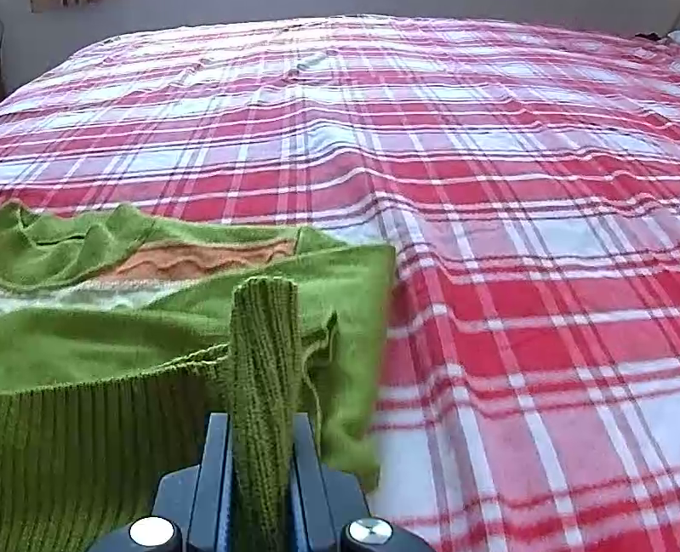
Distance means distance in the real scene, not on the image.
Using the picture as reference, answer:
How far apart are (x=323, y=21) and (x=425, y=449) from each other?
45.18 inches

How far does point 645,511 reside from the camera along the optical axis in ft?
0.559

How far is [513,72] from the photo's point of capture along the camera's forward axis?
71.9cm

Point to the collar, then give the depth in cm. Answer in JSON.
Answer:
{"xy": [52, 245], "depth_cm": 33.2}

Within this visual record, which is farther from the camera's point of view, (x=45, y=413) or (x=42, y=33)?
(x=42, y=33)

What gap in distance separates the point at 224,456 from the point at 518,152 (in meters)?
0.434

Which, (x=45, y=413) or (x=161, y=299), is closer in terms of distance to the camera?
(x=45, y=413)

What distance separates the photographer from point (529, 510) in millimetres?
177

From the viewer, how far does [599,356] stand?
0.247m

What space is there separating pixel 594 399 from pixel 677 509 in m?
0.069

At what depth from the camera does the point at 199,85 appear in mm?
675

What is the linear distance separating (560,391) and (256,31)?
1.059 metres

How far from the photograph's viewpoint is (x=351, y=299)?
0.249m

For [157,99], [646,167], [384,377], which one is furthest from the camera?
[157,99]

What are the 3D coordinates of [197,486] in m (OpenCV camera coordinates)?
(-0.024, 0.037, 0.083)

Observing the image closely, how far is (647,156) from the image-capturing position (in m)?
0.459

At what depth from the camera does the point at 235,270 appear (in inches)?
11.07

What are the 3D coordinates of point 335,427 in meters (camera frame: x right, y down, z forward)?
(-0.001, 0.054, 0.182)
